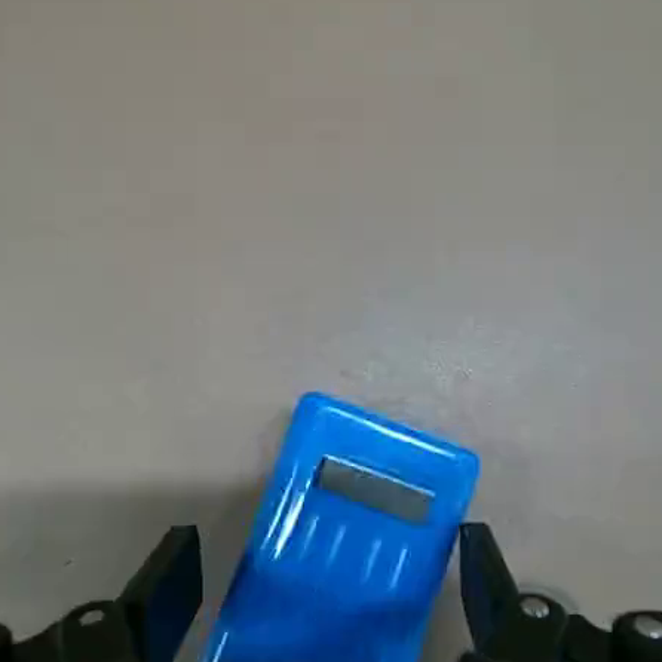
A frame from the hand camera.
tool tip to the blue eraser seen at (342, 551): 1.2 centimetres
